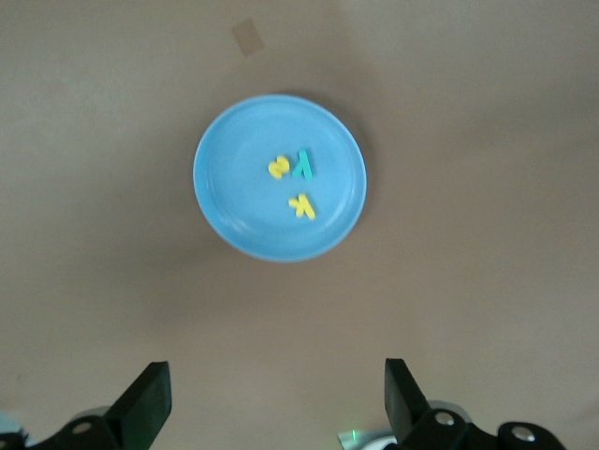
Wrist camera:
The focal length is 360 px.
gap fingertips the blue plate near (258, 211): 300 millimeters
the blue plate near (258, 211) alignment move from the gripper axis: 44 millimeters left; 59 millimeters up
